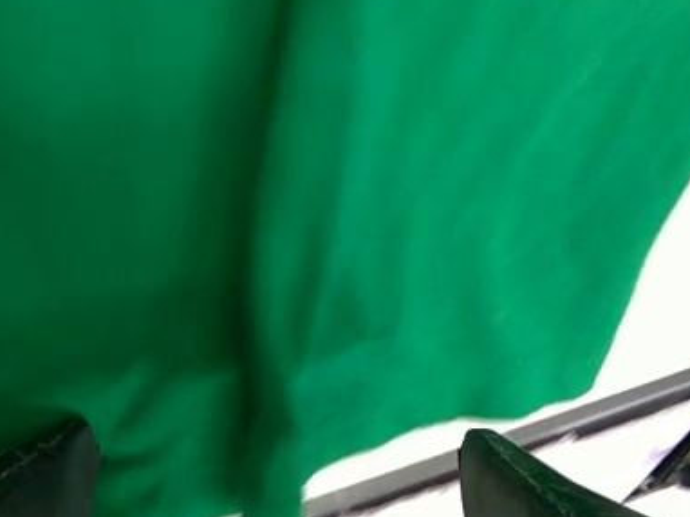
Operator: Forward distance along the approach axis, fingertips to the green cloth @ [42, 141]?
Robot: 7 mm
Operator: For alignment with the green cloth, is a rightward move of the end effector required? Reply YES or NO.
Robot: NO
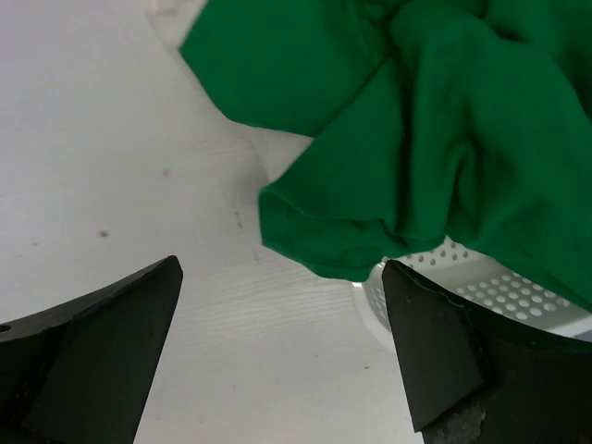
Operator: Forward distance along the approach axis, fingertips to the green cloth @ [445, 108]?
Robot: 107 mm
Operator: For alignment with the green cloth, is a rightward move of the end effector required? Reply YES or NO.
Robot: YES
